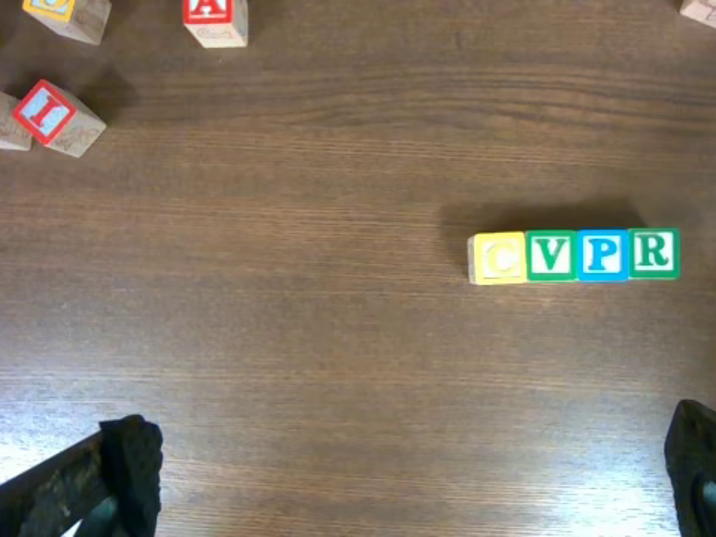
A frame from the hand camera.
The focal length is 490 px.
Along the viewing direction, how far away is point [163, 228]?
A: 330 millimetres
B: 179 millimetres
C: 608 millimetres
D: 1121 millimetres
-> A
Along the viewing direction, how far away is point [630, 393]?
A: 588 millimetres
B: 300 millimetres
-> B
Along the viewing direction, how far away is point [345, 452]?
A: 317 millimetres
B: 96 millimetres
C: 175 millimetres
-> A
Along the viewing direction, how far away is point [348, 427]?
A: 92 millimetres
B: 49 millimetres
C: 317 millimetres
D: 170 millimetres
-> C
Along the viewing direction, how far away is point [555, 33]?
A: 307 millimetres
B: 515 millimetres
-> A
